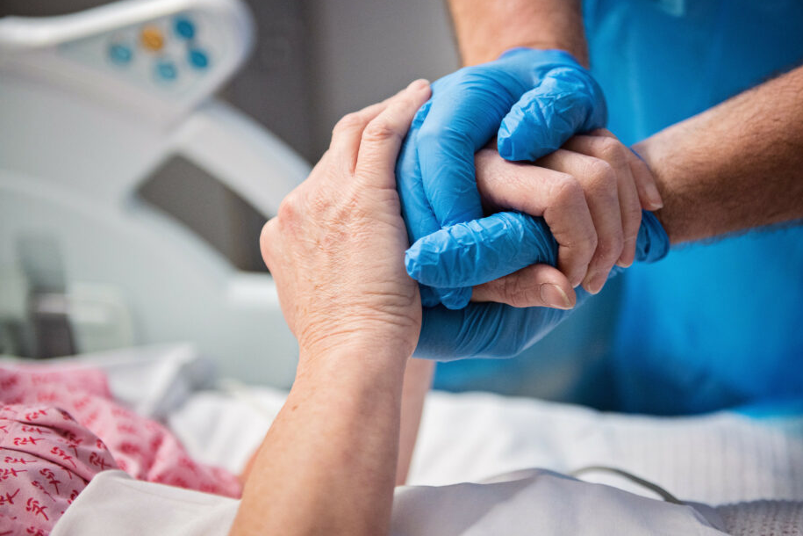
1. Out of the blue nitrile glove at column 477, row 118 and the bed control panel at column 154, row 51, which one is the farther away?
the bed control panel
